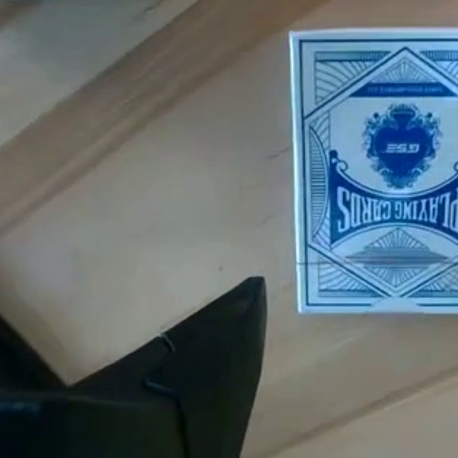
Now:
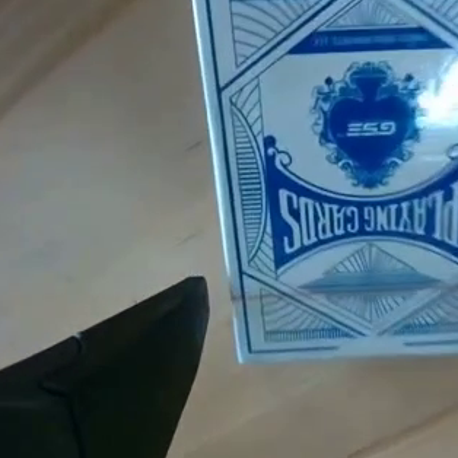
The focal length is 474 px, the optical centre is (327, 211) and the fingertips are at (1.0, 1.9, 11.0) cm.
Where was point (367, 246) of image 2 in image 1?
[396, 229]
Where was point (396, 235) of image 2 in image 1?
[416, 223]
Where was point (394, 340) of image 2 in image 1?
[411, 301]
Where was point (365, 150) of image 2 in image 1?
[398, 162]
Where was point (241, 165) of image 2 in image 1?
[313, 169]
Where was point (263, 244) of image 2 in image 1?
[323, 225]
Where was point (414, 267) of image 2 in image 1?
[428, 247]
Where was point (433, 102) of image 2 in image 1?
[445, 132]
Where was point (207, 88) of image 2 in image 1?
[295, 117]
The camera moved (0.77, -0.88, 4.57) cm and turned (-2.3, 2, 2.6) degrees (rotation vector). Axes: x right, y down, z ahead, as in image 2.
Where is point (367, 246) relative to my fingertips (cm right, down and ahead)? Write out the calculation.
Match in image 1: (396, 229)
Lens distortion: small
Corrected for the turn = (396, 229) rotated by (2.3, -2, -2.6) degrees = (379, 207)
Shift in y = 207 − 246 = -39 px
Pixels from centre = 207 − 211 = -4 px
Depth = (focal length × move down − pixels from centre × move ahead) / shift = (474 × (-0.88) − (-4) × 4.57) / (-39) = (-417.12 − (-18.28)) / (-39) = -398.84 / (-39) = 10.2 cm
Right of the camera = (x − centre x) × depth / focal length = (367 − 327) × 10.2 / 474 = 0.9 cm
Down from the camera = (y − centre y) × depth / focal length = (246 − 211) × 10.2 / 474 = 0.8 cm
From the fingertips = (right, down, depth) − fingertips = (0.9, 0.8, 10.2) − (1.0, 1.9, 11.0) = (-0.1, -1.1, -0.8) cm
Is that point where the fingertips would close? maybe
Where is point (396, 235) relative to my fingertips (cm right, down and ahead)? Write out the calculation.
Match in image 1: (416, 223)
Lens distortion: small
Corrected for the turn = (416, 223) rotated by (2.3, -2, -2.6) degrees = (399, 200)
Shift in y = 200 − 235 = -35 px
Pixels from centre = 200 − 211 = -11 px
Depth = (focal length × move down − pixels from centre × move ahead) / shift = (474 × (-0.88) − (-11) × 4.57) / (-35) = (-417.12 − (-50.27)) / (-35) = -366.85 / (-35) = 10.5 cm
Right of the camera = (x − centre x) × depth / focal length = (396 − 327) × 10.5 / 474 = 1.5 cm
Down from the camera = (y − centre y) × depth / focal length = (235 − 211) × 10.5 / 474 = 0.5 cm
From the fingertips = (right, down, depth) − fingertips = (1.5, 0.5, 10.5) − (1.0, 1.9, 11.0) = (0.5, -1.4, -0.5) cm
Is that point where the fingertips would close? maybe
